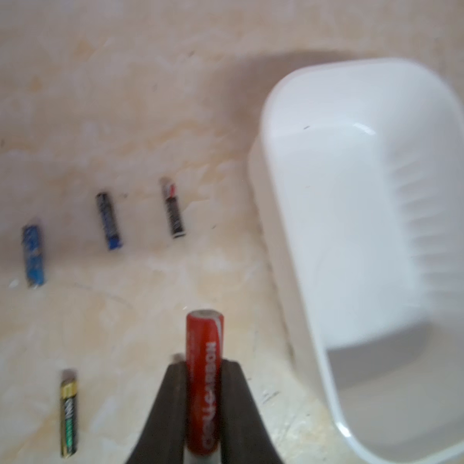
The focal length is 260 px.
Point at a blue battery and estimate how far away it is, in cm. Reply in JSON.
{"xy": [31, 231], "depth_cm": 19.1}
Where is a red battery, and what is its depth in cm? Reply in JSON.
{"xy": [203, 353], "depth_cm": 9.0}
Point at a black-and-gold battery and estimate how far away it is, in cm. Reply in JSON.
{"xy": [70, 384], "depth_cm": 18.5}
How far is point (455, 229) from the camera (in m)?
0.216
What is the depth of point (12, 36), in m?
0.219
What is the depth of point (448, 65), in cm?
29.7
